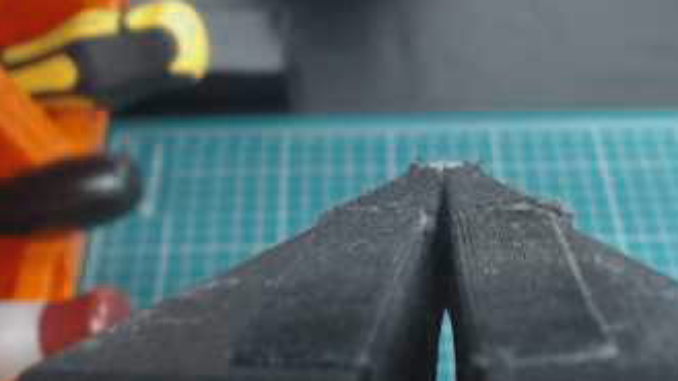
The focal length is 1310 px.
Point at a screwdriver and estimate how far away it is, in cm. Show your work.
Pixel: (77, 194)
Endpoints: (25, 173), (35, 234)
Apparent size = √((35 − 25)² + (234 − 173)²) = 62 px
Actual size ≈ 1.5 cm
Depth = focal length × actual size ÷ apparent size = 1310 × 1.5 ÷ 62 = 31.7 cm
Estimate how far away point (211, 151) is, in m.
0.563
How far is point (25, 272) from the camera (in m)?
0.316
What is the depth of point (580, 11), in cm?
66.7
